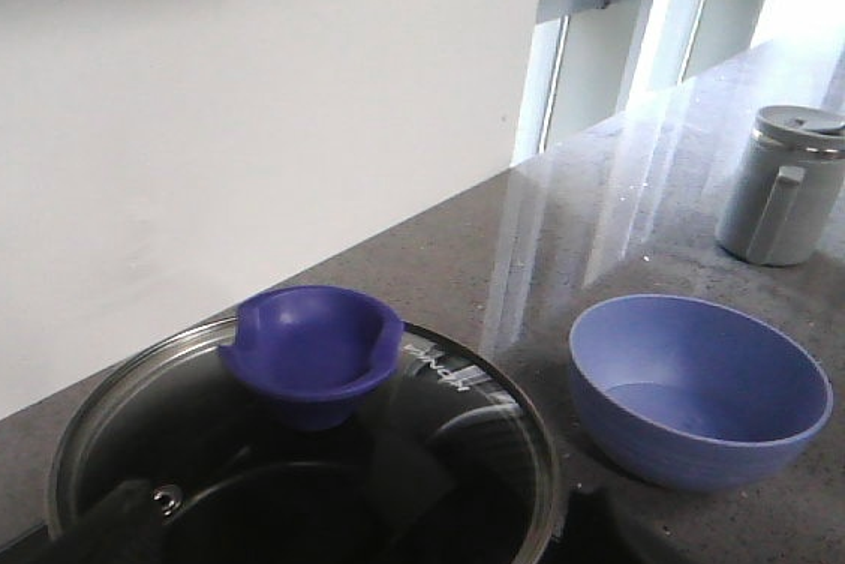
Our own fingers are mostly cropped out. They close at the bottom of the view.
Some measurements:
**What's the straight-line gap from fingertip to the bowl near column 692, row 393? No need to be exact.**
45 cm

